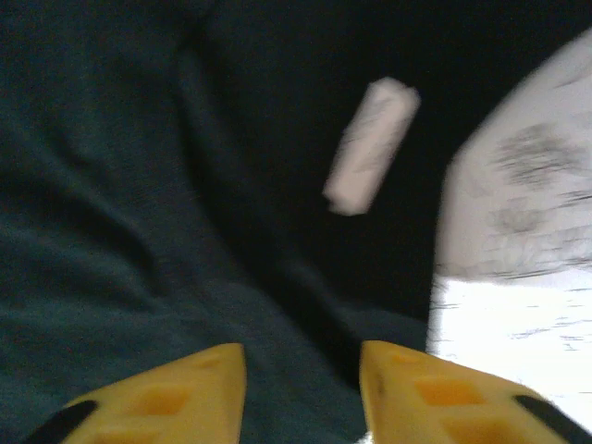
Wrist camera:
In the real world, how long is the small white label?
4.1 cm
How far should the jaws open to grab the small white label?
1.6 cm
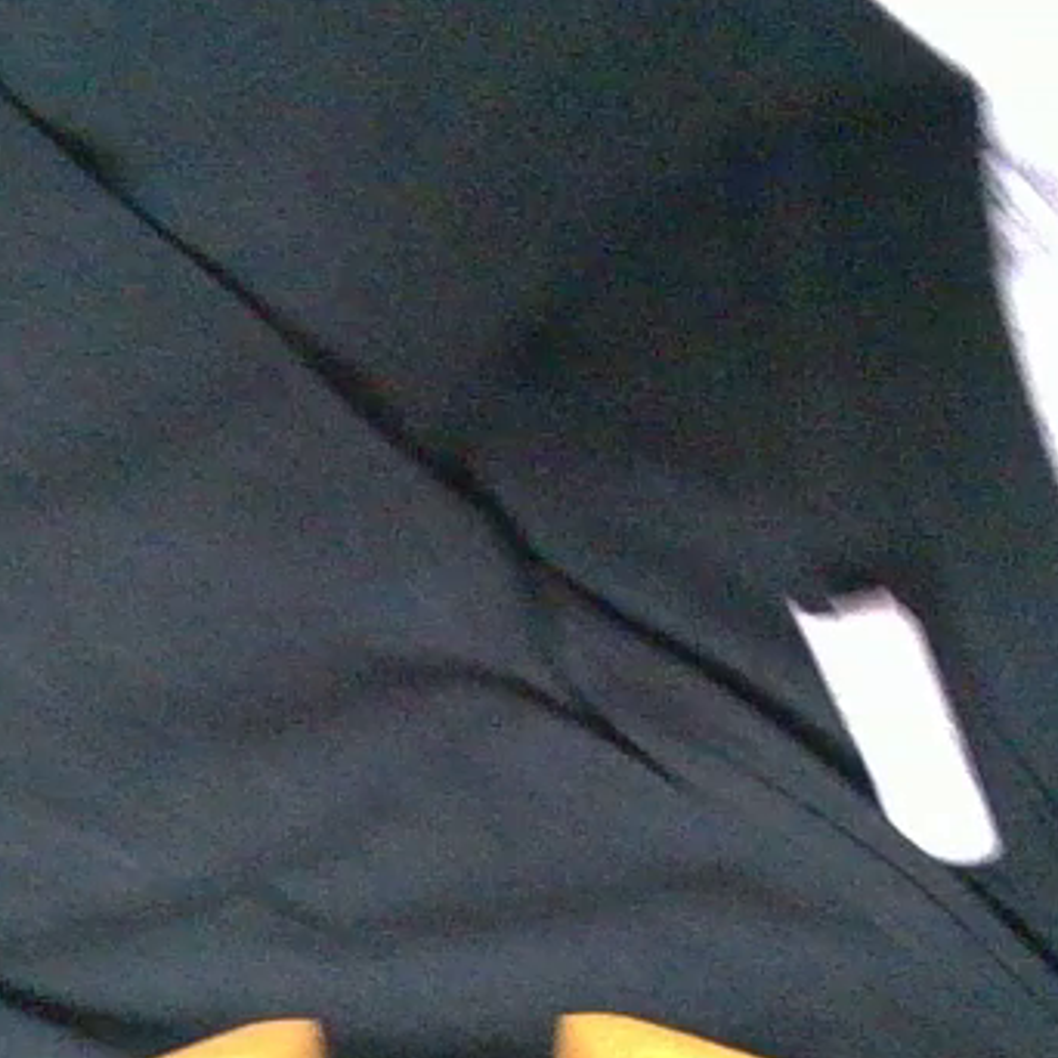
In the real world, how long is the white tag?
3.8 cm
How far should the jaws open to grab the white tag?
1.3 cm
